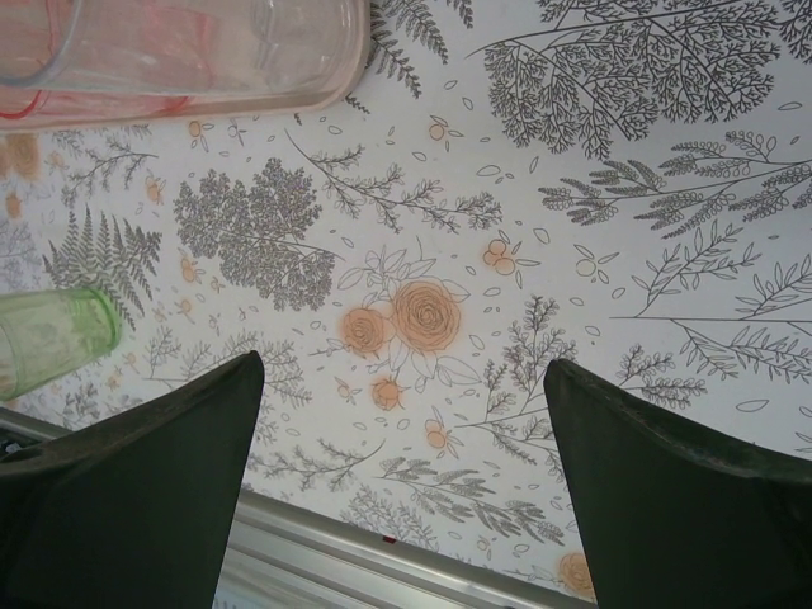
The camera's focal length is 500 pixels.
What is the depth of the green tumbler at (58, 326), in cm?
37.2
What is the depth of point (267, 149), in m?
0.29
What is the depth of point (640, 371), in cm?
22.2
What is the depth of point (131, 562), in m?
0.08
